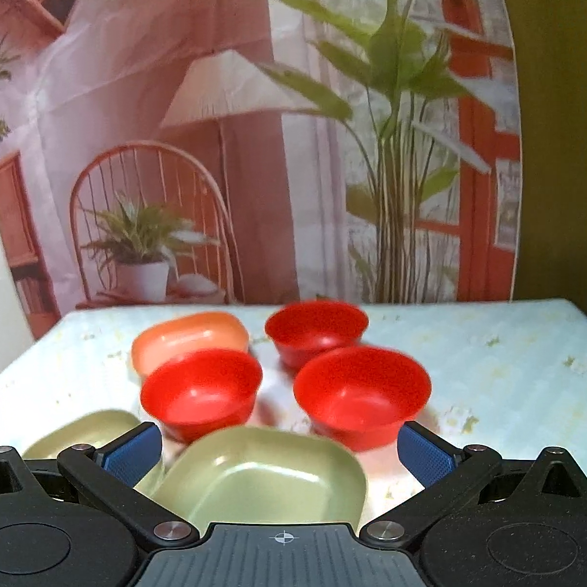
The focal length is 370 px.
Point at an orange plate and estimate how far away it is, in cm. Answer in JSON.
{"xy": [209, 329], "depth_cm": 50.0}
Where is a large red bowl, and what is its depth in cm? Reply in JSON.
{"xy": [357, 395], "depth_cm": 34.5}
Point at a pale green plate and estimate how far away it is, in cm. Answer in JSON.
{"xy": [238, 474], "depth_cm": 28.1}
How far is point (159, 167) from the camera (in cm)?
59.7
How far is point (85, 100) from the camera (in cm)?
54.6
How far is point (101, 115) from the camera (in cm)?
55.9
